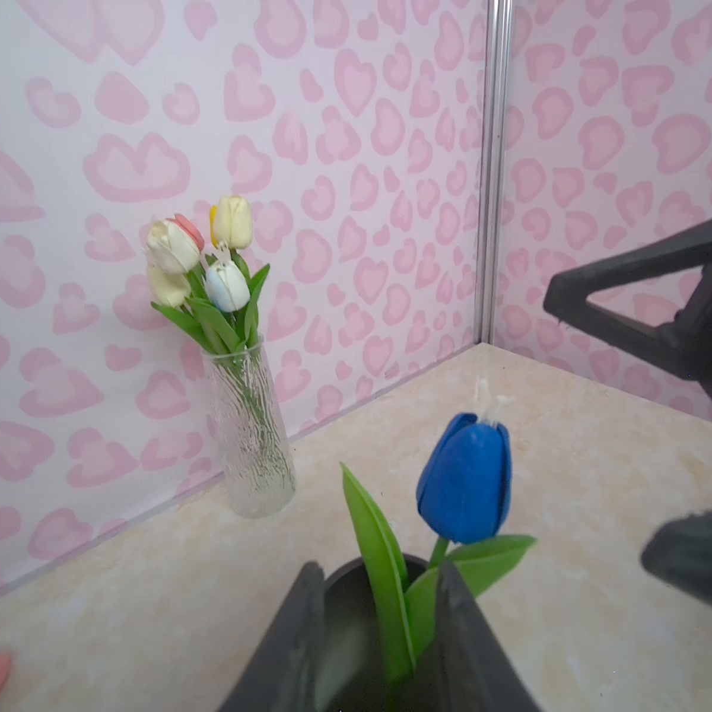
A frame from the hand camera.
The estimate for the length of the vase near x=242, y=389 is 0.195 m.
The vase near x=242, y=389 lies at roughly 0.424 m from the camera.
